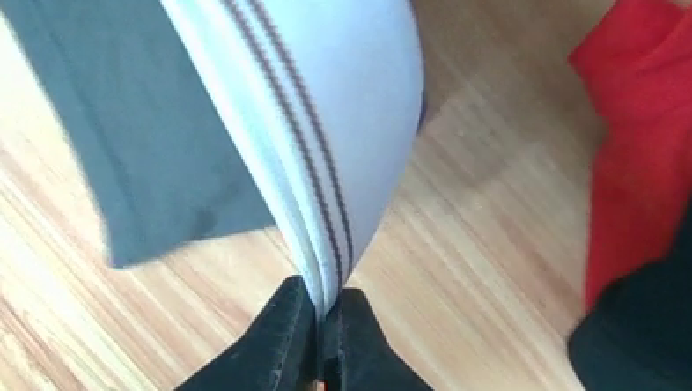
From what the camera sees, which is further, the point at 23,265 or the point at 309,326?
the point at 23,265

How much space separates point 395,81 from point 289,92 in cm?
2.1

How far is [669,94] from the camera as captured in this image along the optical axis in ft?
0.509

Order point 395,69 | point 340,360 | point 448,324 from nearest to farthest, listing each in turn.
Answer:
point 340,360
point 395,69
point 448,324

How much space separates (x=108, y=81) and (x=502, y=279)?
0.141 meters

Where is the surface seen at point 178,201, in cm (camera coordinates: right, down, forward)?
(-5.6, 0.2, 25.3)

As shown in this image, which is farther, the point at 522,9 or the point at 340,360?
the point at 522,9

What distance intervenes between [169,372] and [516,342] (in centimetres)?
13.7

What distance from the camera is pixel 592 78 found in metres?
0.164

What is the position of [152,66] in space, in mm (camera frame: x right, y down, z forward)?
(-60, -40, 237)

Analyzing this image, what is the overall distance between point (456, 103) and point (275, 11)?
0.106 metres

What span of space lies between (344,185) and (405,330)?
0.412ft

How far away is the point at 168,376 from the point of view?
0.948 ft

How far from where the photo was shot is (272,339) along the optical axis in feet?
0.367

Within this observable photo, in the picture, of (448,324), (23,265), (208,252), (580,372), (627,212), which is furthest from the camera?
(23,265)

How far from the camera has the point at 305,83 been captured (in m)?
0.117

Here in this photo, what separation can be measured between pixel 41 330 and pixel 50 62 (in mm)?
115

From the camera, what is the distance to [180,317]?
0.912ft

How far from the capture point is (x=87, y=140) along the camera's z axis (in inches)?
10.39

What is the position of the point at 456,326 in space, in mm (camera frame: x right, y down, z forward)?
(34, 40, 231)

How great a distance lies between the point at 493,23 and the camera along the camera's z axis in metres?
0.201

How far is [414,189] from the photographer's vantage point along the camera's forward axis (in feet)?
0.736

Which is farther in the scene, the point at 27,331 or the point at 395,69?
the point at 27,331
